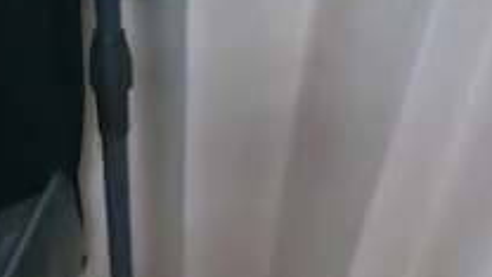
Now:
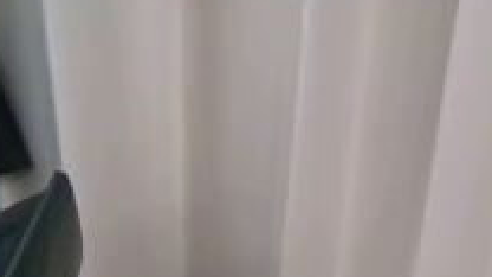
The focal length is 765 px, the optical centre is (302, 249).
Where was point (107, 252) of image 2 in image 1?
[220, 82]
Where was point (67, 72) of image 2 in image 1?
out of view
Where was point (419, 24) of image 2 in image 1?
out of view
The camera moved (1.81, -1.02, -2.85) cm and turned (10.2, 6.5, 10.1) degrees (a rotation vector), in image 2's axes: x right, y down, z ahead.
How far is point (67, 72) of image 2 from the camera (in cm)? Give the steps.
Same point in image 1: out of view, so can't triangulate
Estimated depth ~ 69.2 cm
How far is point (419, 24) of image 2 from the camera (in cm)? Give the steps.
Same point in image 1: out of view, so can't triangulate
Estimated depth ~ 68.5 cm
